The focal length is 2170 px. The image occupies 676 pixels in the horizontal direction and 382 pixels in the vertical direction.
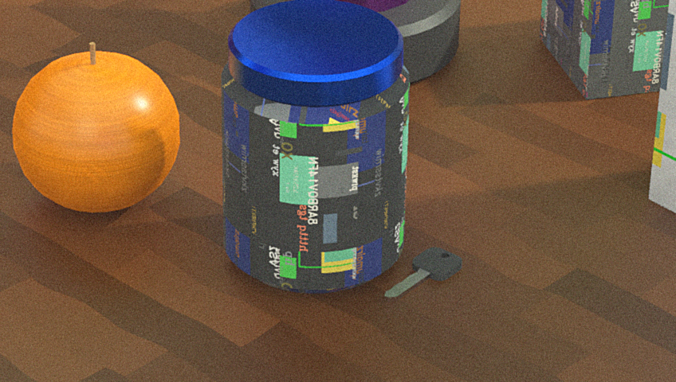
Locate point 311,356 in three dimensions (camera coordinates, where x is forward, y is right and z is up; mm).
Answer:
(903, -11, -69)

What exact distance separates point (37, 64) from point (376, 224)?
0.268 m

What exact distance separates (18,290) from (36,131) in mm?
72

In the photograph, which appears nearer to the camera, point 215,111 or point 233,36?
point 233,36

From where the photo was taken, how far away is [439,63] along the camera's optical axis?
1110 mm

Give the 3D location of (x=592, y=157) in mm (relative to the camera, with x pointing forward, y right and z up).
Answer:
(1046, 123, 16)

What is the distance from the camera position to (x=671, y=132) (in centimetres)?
98.7

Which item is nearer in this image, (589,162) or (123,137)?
(123,137)

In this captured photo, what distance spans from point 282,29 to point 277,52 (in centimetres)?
2.1

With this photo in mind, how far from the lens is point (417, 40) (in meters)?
1.090

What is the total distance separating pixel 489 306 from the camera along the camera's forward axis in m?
0.936

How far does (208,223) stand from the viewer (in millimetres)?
991

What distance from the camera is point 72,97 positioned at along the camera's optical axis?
957 mm

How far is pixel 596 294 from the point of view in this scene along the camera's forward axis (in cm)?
94.6

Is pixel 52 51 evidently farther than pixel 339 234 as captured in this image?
Yes

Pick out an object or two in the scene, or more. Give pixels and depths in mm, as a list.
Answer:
- jar (314, 145): 897 mm

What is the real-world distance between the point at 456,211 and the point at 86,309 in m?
0.183

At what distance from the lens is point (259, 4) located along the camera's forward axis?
110.9 cm
